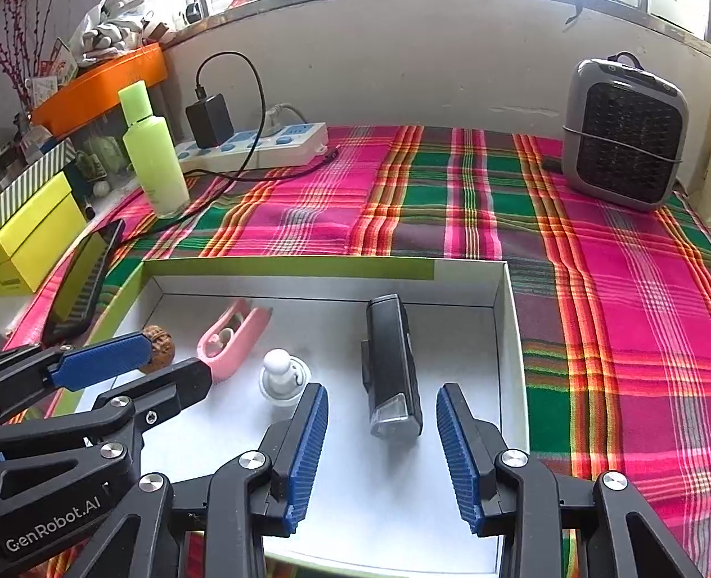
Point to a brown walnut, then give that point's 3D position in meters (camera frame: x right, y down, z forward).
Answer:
(160, 343), at (-0.116, 0.031, 0.180)

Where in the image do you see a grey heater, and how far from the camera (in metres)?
(624, 137), 0.205 metres

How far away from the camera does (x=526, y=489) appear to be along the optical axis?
0.06 meters

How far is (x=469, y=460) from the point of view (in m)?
0.07

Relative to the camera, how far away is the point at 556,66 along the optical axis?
35.1 centimetres

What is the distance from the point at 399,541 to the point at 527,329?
0.424 ft

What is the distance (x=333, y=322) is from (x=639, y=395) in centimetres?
17.9

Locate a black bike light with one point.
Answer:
(389,346)

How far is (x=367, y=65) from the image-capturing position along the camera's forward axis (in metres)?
0.44

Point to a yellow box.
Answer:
(26, 249)

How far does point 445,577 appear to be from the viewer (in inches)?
3.75

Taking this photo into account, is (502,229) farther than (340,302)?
Yes

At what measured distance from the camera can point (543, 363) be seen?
0.16 m

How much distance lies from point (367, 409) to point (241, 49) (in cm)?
57.8

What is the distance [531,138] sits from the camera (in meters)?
0.36

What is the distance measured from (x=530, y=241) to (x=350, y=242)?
0.13m

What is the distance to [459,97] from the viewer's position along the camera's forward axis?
0.44m

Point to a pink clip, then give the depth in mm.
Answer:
(232, 337), 178 mm

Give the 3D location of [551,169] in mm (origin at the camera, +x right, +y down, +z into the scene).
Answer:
(199, -127, 301)

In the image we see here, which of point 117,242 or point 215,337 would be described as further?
point 117,242

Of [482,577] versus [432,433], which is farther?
[432,433]

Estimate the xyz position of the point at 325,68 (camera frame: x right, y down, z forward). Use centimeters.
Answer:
(-5.1, -33.9, 45.5)
